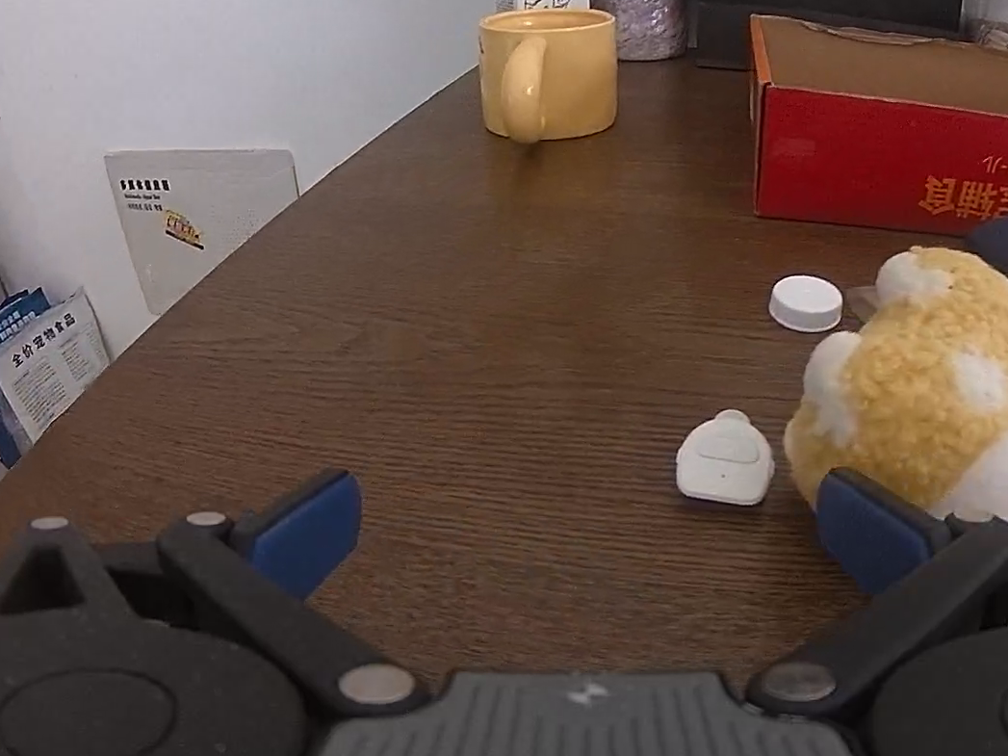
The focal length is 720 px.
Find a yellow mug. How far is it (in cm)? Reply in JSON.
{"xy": [548, 65], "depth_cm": 44.3}
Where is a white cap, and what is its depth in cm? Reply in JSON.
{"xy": [805, 303], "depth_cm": 27.7}
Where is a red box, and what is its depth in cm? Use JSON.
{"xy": [874, 130], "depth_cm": 32.6}
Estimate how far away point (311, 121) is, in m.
0.911
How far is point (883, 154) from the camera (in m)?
0.331
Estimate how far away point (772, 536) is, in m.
0.191
